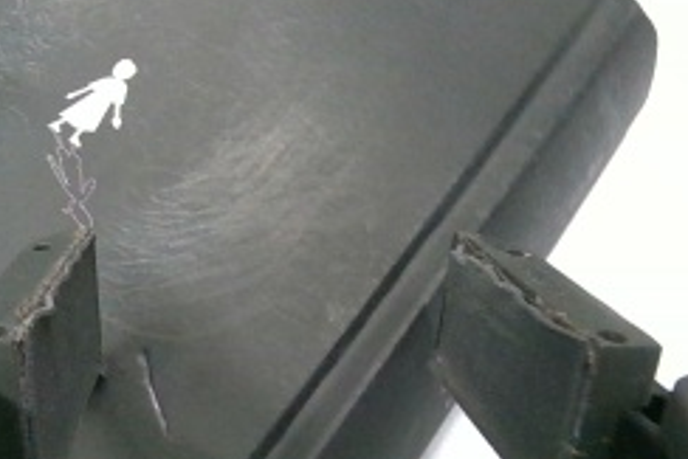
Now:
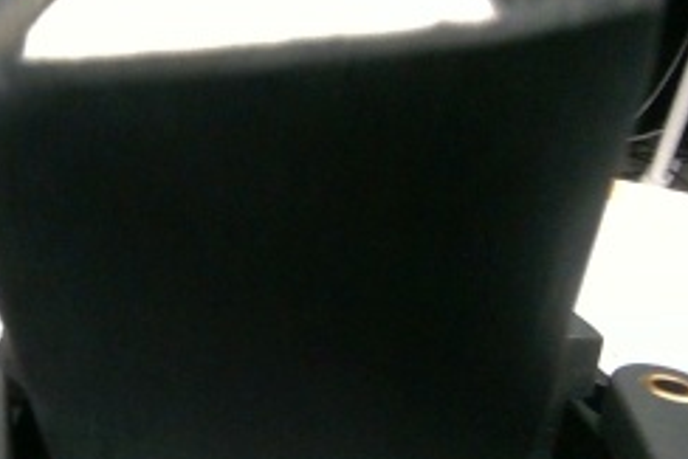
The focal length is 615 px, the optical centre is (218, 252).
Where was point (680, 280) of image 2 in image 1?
out of view
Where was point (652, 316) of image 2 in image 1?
out of view
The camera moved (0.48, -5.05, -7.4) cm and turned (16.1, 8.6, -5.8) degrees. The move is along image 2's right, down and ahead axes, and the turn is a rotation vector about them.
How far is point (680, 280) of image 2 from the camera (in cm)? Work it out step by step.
In image 1: out of view, so can't triangulate
Estimated depth ≈ 32.8 cm
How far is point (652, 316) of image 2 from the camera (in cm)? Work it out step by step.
In image 1: out of view, so can't triangulate
Estimated depth ≈ 30.6 cm
